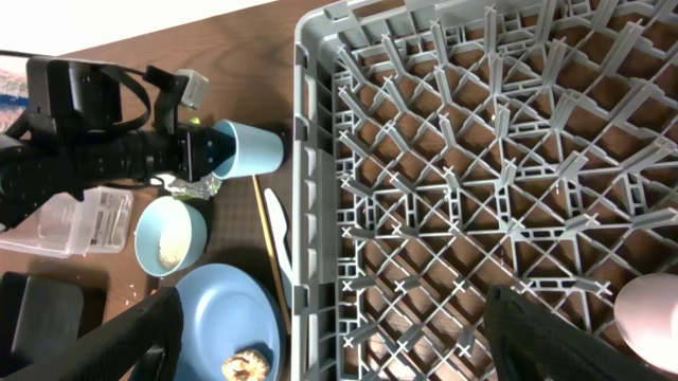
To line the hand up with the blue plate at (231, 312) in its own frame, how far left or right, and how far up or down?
15.1 centimetres left / 29.5 centimetres down.
